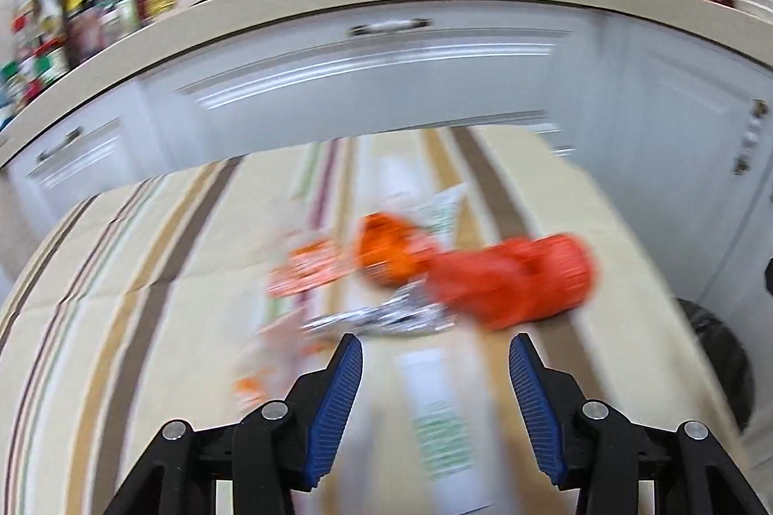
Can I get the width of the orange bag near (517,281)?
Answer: ~1.8 inches
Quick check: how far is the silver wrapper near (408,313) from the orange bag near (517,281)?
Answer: ~2.4 inches
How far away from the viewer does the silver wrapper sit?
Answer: ~7.6 inches
